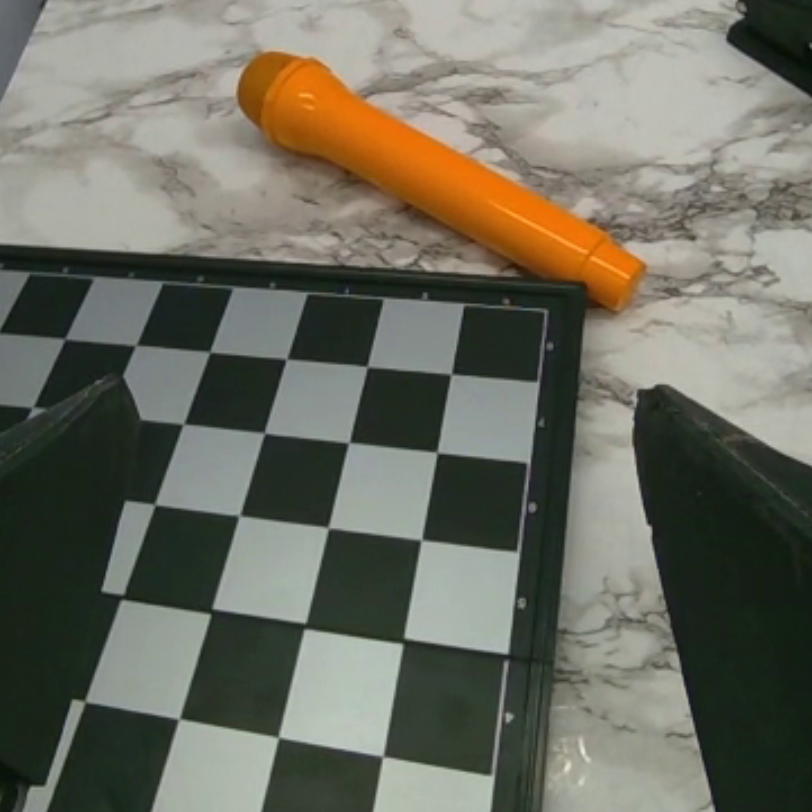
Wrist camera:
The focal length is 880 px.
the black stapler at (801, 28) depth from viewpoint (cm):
44.6
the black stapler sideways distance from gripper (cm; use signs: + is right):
20.1
